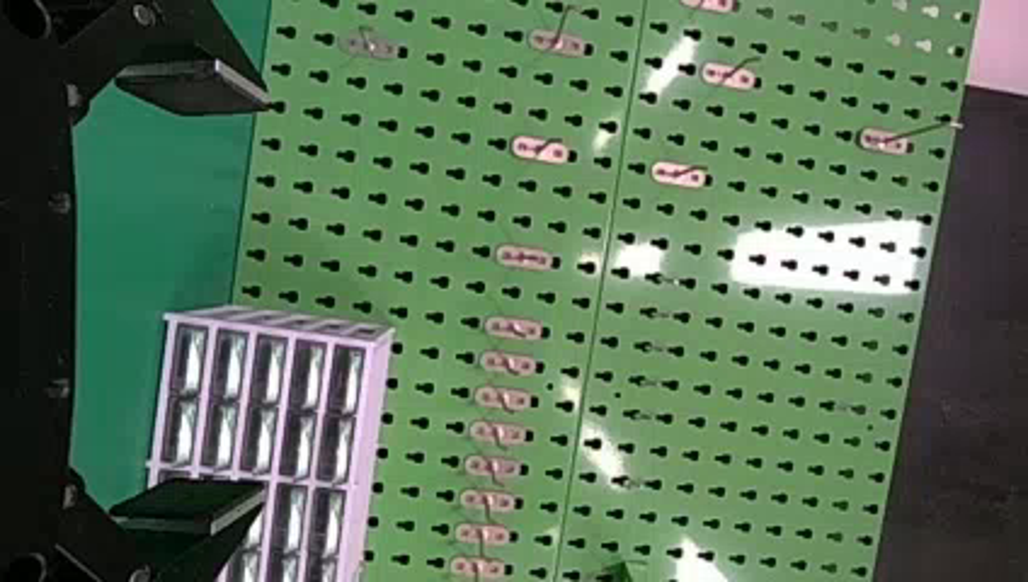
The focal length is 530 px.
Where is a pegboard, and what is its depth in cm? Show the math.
Pixel: (723, 304)
Opposite edges: (238, 291), (922, 291)
Size in pixels = 922 - 238 = 684 px
Real size ~ 99.3 cm
Depth = focal length * real size / size in pixels = 530 * 99.3 / 684 = 76.9 cm
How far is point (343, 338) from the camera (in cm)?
57.1
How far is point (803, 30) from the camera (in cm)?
74.5
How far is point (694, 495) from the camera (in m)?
0.769
